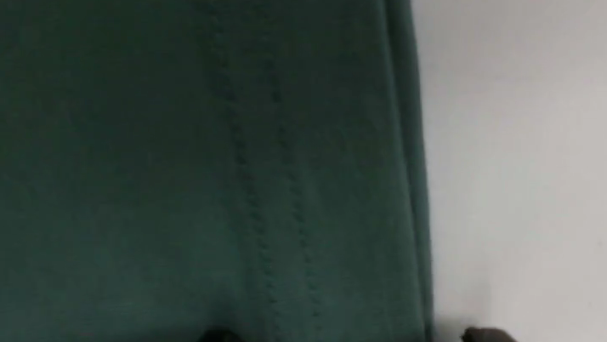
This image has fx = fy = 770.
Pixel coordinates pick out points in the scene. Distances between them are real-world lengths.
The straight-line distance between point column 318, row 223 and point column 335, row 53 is 26 millimeters.
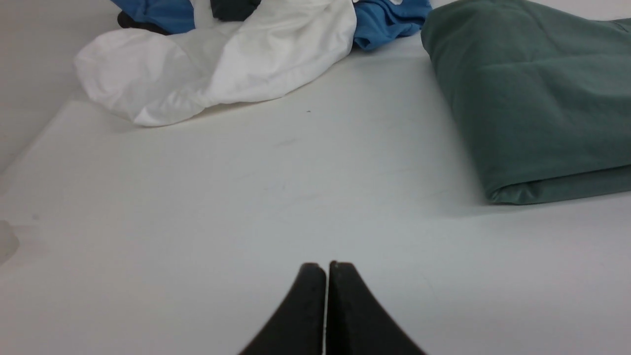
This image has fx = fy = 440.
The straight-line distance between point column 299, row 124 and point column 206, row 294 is 180 millimeters.
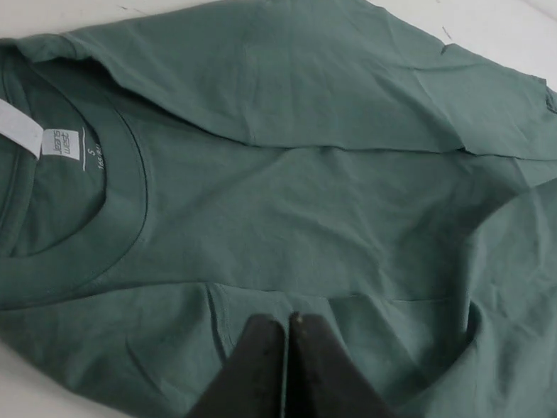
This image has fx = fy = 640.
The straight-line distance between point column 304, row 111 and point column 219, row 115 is 83 millimeters.
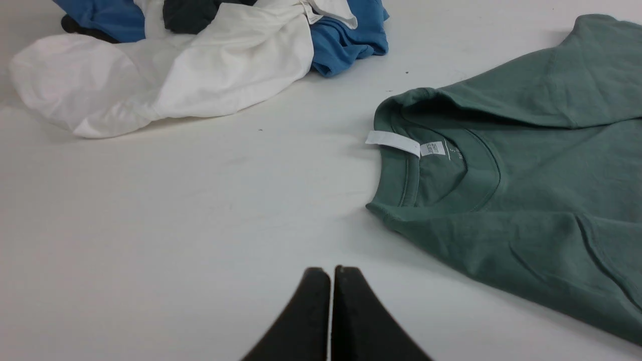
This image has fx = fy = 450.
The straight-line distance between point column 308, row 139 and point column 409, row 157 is 94 millimeters.
